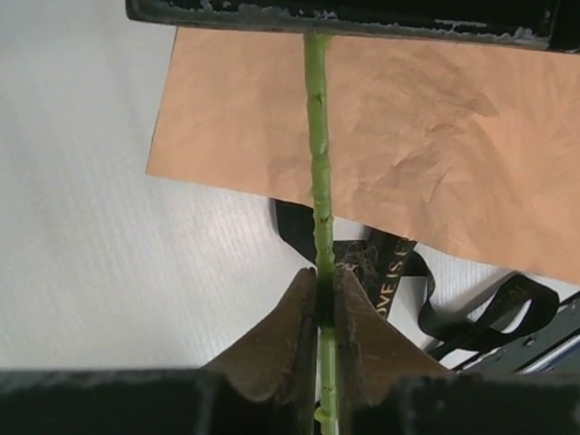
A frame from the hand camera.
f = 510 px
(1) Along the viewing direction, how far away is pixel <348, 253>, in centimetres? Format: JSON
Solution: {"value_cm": 29.6}
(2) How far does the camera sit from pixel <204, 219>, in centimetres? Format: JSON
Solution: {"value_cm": 25.3}
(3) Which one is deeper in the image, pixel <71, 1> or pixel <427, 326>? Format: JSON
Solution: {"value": "pixel <427, 326>"}
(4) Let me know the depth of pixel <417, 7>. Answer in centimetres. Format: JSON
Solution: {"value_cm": 9.9}
